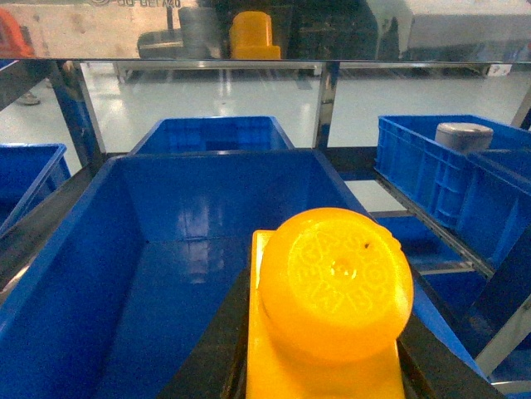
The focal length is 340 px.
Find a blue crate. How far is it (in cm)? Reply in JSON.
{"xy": [251, 133], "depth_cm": 97.3}
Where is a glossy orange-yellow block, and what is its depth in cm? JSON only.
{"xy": [330, 305], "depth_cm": 6.1}
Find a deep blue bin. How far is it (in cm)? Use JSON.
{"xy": [122, 291], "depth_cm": 49.4}
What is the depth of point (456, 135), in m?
0.904
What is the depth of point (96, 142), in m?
0.910
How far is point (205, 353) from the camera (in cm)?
6.5
